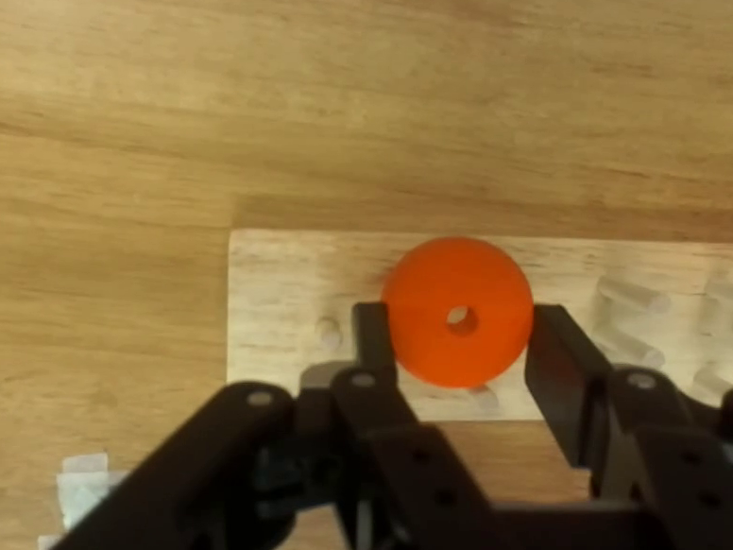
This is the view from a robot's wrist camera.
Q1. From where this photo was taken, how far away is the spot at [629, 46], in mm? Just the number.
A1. 203

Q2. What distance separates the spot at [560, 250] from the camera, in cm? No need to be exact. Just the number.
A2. 20

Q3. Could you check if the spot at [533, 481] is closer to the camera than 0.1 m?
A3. no

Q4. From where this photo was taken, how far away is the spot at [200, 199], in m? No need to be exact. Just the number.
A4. 0.19

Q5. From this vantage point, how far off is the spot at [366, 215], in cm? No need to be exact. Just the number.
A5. 20

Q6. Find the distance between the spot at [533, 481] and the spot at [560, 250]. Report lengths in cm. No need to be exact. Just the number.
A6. 8

